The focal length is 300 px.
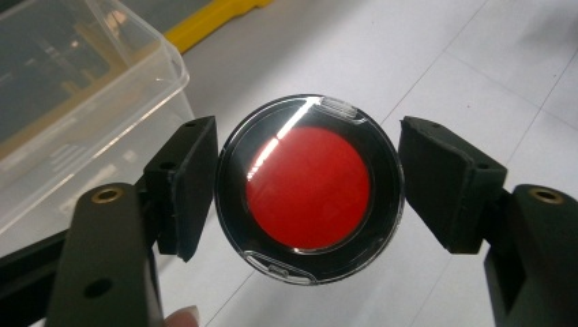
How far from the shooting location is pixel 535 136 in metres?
0.24

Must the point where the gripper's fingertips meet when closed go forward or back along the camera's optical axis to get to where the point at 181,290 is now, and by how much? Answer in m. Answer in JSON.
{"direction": "forward", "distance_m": 0.072}

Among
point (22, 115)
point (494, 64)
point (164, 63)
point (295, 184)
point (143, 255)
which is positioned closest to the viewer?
point (143, 255)

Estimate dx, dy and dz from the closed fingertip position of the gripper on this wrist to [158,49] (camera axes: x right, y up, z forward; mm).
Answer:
(-58, 42, 13)

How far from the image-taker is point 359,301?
0.18 metres

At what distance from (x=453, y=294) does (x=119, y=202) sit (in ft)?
0.66

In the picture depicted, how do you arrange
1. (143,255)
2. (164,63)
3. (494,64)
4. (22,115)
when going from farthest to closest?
(494,64), (22,115), (164,63), (143,255)

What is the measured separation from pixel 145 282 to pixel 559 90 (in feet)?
1.13

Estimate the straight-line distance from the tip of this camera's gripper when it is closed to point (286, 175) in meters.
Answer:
0.02

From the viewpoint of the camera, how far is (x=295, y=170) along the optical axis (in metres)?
0.09

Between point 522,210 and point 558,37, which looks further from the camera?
point 558,37

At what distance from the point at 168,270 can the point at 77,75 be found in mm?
164

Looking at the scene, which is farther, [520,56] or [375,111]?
[520,56]

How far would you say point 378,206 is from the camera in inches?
3.46

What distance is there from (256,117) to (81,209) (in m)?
0.05

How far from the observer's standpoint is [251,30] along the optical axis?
268 mm

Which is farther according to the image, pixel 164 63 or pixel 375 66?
pixel 375 66

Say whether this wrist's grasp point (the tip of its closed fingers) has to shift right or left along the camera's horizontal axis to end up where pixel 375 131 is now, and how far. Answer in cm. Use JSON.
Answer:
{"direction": "right", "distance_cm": 2.2}

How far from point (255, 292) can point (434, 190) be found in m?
0.13

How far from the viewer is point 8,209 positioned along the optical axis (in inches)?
4.11

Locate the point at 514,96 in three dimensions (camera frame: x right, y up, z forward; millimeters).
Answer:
(194, 58, 253)

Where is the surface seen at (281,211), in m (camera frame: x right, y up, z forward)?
(-0.002, -0.014, 0.087)

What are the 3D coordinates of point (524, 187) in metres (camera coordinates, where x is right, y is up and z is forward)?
(0.058, -0.006, 0.072)

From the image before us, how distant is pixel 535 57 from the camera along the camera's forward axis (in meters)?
0.27

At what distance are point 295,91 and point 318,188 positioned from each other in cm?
16.9

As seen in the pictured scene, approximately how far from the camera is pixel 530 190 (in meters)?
0.07

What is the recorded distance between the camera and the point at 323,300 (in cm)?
18.1
